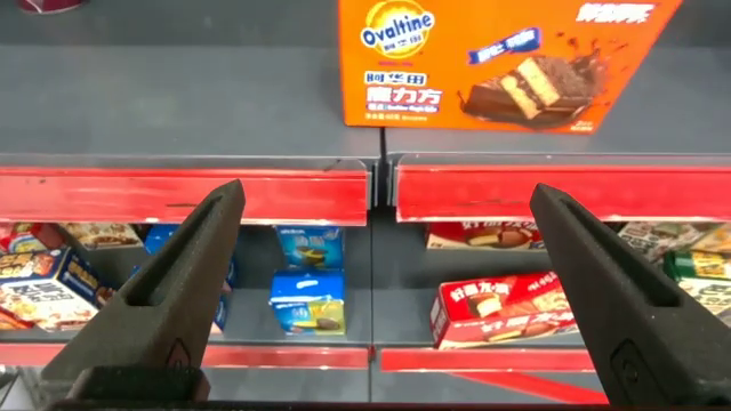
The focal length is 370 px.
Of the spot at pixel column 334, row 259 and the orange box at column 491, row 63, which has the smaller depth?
The orange box at column 491, row 63, I think.
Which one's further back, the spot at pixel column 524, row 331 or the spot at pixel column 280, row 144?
That would be the spot at pixel column 524, row 331.
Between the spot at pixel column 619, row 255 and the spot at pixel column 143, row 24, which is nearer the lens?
That's the spot at pixel column 619, row 255.
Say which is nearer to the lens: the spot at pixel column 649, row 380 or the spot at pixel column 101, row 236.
The spot at pixel column 649, row 380.
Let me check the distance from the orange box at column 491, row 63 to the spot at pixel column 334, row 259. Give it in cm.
roughly 42.9cm
